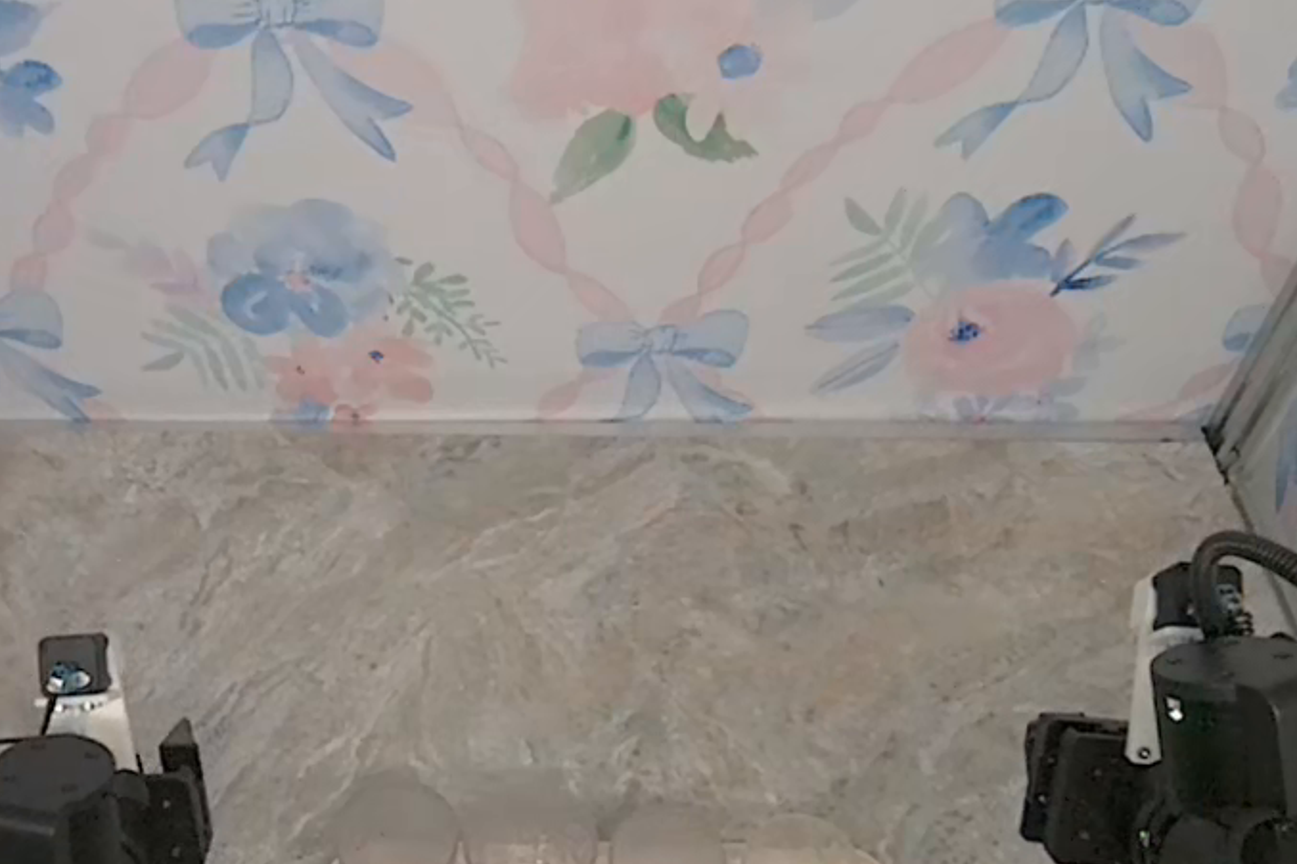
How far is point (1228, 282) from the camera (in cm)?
117.5
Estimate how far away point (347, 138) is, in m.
1.075
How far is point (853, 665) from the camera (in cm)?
109.5
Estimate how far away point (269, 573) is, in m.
1.153
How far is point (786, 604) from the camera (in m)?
1.135
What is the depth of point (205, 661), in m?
1.091
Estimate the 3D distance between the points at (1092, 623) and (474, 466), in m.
0.513
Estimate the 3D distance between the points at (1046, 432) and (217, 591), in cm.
74.8
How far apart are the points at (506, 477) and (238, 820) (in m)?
0.393
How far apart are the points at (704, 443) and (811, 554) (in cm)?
15.0
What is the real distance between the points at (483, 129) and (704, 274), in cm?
22.7
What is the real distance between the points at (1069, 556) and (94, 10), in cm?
85.9
